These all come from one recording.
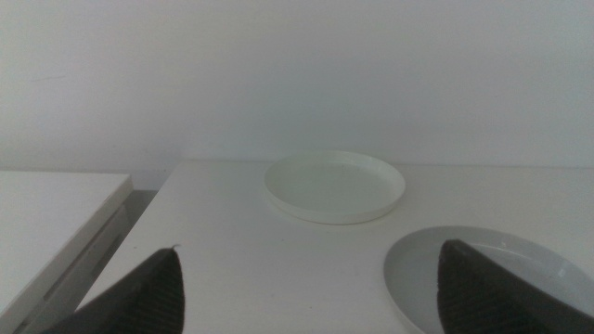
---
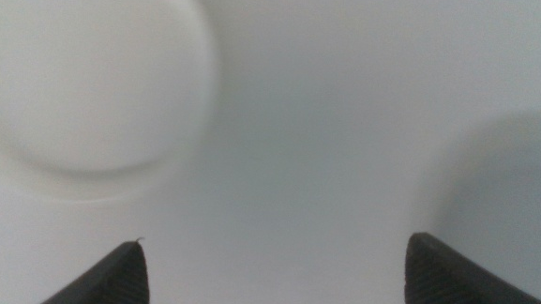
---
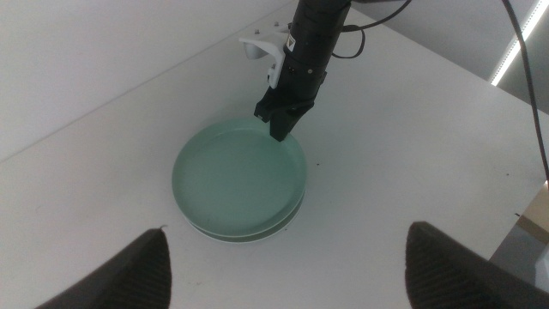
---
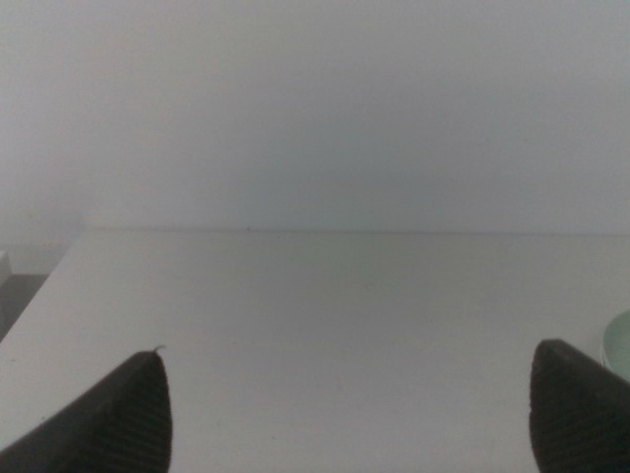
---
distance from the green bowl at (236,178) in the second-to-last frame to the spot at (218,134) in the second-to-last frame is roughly 8.4 centimetres
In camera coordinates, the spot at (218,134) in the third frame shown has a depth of 61.5 centimetres.
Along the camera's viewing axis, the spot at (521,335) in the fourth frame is 46.8 centimetres out.
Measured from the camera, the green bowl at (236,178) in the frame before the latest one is 57.9 centimetres away.
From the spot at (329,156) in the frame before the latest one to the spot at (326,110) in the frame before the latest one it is 9.7 centimetres.
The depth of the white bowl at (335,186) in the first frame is 56.6 centimetres.
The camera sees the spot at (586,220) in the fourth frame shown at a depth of 65.8 centimetres.
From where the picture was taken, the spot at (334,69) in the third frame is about 72.0 centimetres away.
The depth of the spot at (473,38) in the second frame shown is 31.3 centimetres.
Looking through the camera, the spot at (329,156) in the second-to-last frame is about 60.6 centimetres away.
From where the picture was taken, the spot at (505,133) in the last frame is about 61.3 centimetres away.
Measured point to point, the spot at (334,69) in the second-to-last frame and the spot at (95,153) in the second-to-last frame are 43.5 centimetres apart.
